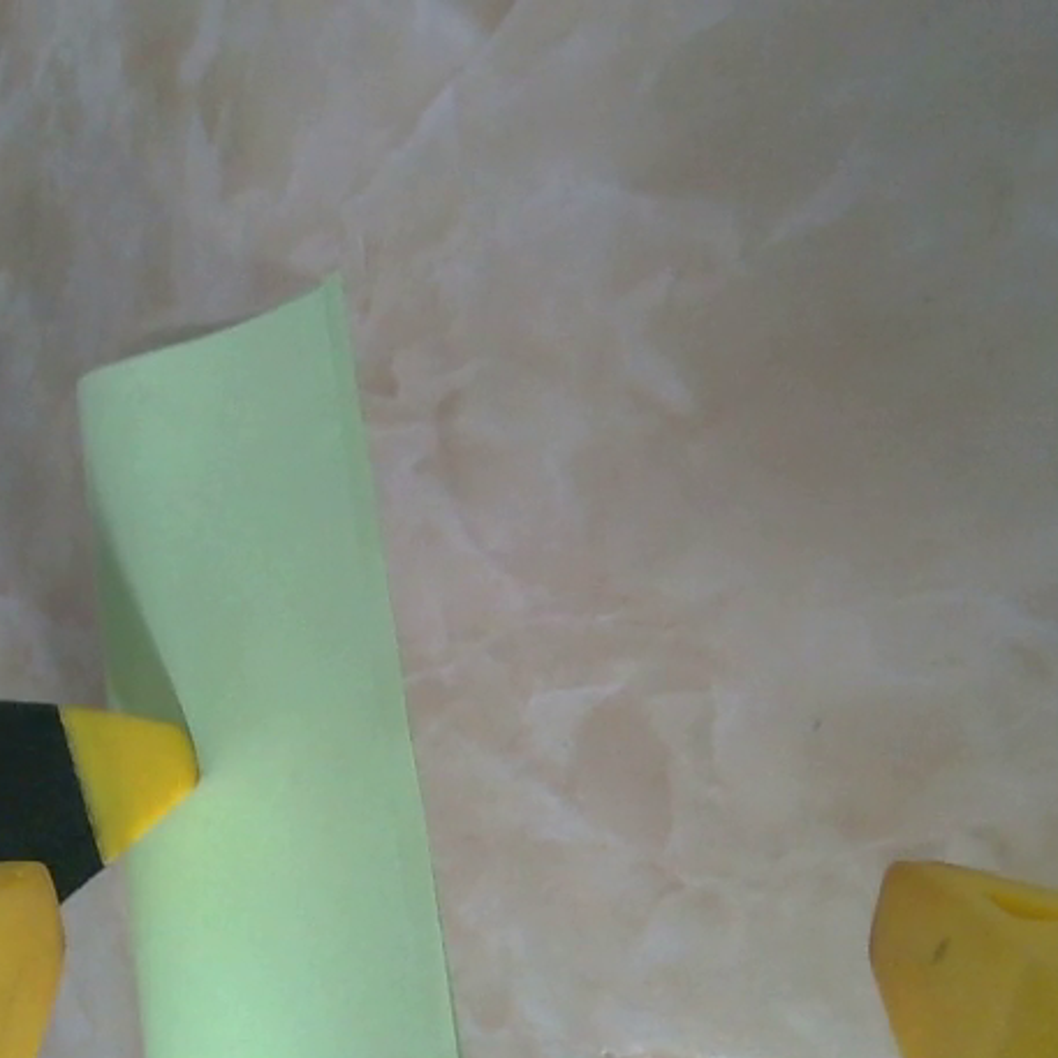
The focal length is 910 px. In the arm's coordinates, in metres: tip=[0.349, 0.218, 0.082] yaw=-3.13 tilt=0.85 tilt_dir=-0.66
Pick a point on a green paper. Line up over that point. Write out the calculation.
Green paper: pixel (290, 966)
Spot straight below the gripper: (757, 796)
Offset right in the image ≈ -0.118 m
Offset up in the image ≈ -0.058 m
Image right, in the arm's axes = (cos(yaw), sin(yaw)) = (cos(-3.13), sin(-3.13)) = (-1.000, -0.012)
Image up, in the arm's axes = (-sin(yaw), cos(yaw)) = (0.012, -1.000)
Move = offset right × image right + offset up × image up = -0.118 × (-1.000, -0.012) + (-0.058) × (0.012, -1.000) = (0.117, 0.059) m
Target = tip + move = (0.349, 0.218) + (0.117, 0.059) = (0.466, 0.277) m
Length of the move = √(0.117² + 0.059²) = 0.131 m
Lined up already (within 0.02 m)? 0.131 ≥ 0.02, so no
